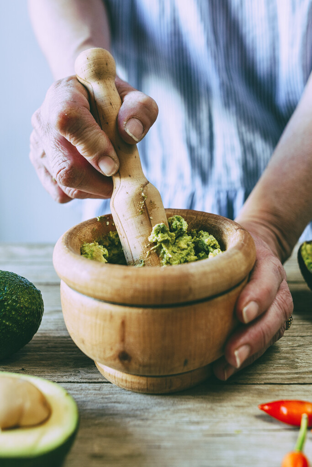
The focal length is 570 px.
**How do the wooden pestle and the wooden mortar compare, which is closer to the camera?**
The wooden mortar

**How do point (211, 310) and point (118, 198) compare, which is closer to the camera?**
Point (211, 310)

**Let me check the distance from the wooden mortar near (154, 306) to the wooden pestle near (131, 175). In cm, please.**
12 cm

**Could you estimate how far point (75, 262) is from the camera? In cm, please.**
34 cm

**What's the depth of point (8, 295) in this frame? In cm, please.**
38 cm

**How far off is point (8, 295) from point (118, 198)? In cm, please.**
10 cm

